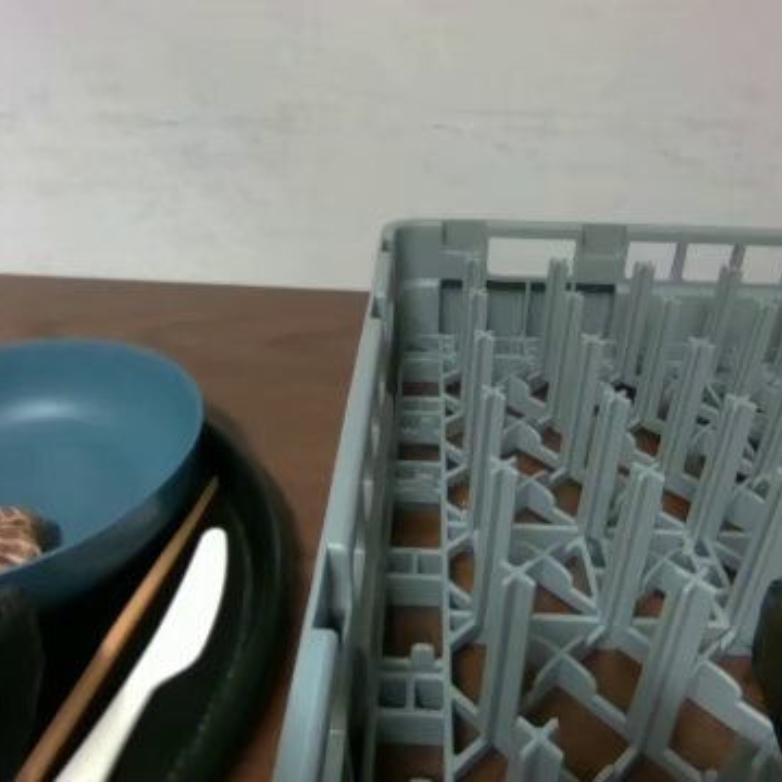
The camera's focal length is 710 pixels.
Which way should the camera pan to bring the dark blue plate seen at (48, 426) to the middle of the frame: left or right?
Left.
With pixel x growing to the right, is the gripper's x-coordinate larger or smaller than the chopstick seen at (79, 698)'s in the camera image?
Larger.
